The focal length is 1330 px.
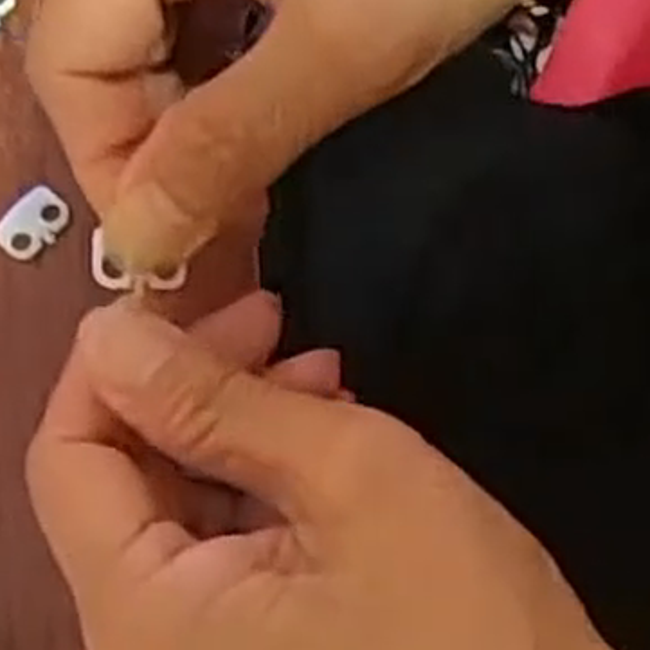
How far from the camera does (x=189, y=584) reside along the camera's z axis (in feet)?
0.736

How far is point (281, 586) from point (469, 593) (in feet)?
0.105

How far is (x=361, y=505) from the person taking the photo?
0.744ft

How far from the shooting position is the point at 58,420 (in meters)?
0.246

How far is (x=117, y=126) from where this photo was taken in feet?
0.839

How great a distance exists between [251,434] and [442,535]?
0.124 ft

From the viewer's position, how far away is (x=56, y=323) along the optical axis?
1.076ft

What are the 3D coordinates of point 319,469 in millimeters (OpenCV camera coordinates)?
(-1, 25, 228)

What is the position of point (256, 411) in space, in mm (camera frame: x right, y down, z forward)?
(-12, 16, 237)

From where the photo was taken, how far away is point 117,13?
24.8 cm

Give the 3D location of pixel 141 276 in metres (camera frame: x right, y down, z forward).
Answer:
(-0.036, -0.009, 0.257)

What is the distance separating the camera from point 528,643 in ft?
0.736

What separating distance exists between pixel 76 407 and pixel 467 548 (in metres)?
0.077

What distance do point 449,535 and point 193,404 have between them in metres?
0.052

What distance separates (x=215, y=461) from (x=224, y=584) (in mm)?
25

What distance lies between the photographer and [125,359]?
0.242 meters

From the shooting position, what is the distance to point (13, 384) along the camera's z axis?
1.066 feet
